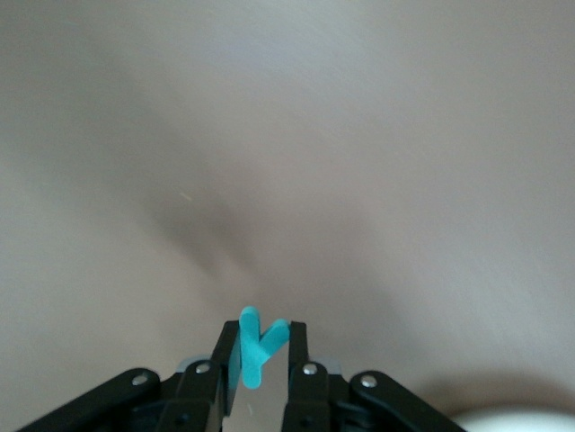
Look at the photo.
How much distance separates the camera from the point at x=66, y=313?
233mm
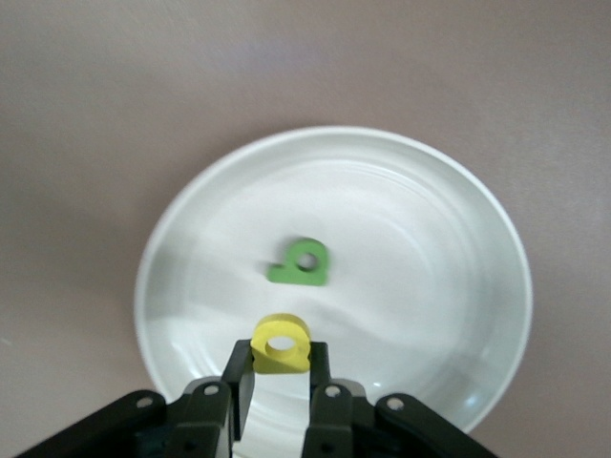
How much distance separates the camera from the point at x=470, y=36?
176mm
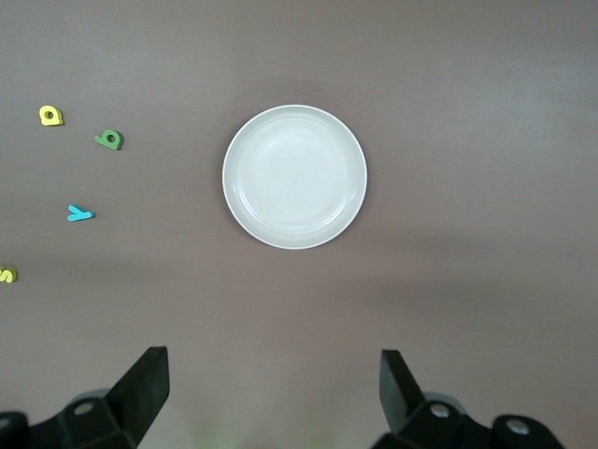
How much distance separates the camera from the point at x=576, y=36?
486mm
